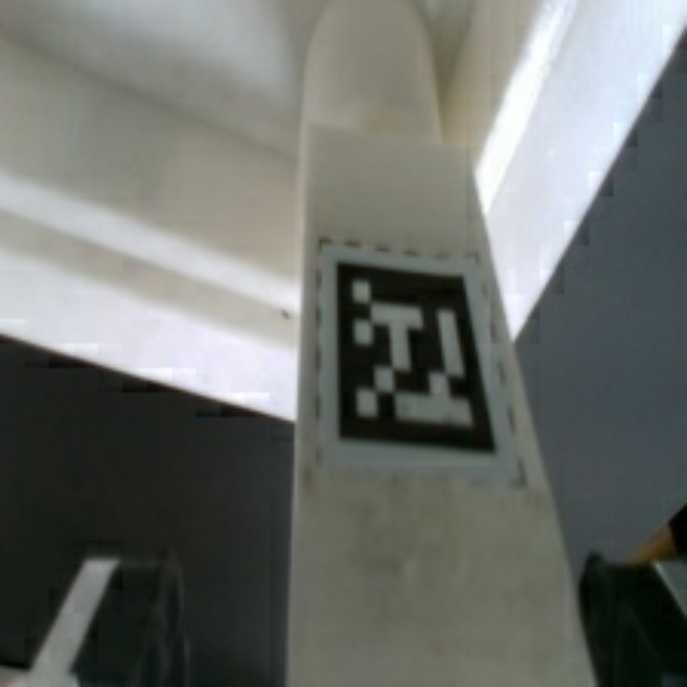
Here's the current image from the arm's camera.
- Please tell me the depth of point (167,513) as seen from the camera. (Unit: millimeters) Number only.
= 233
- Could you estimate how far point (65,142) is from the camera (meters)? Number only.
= 0.114
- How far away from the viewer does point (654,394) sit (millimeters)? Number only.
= 193
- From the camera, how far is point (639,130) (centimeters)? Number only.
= 13.5
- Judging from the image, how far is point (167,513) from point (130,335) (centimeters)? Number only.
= 12.1
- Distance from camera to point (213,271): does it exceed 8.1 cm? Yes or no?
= Yes
